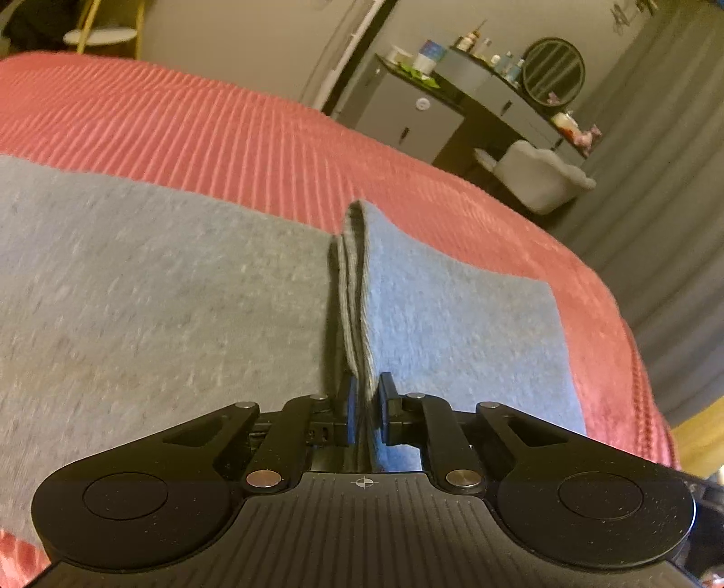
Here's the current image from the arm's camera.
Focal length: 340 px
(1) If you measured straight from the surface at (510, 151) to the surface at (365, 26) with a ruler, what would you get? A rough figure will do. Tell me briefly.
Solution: The surface at (365, 26) lies at a distance from the surface at (510, 151) of about 84 centimeters.
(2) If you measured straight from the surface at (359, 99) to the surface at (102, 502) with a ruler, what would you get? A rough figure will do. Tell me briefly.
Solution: The surface at (102, 502) lies at a distance from the surface at (359, 99) of about 153 centimeters.
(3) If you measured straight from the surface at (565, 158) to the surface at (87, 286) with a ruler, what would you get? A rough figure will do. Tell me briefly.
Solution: The surface at (87, 286) lies at a distance from the surface at (565, 158) of about 198 centimeters.
